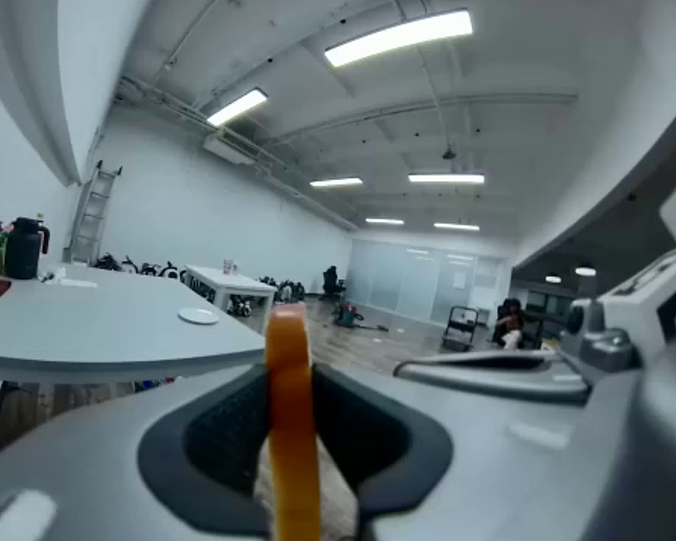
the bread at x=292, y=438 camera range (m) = 0.09
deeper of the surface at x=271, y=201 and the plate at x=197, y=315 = surface at x=271, y=201
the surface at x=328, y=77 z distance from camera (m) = 2.30
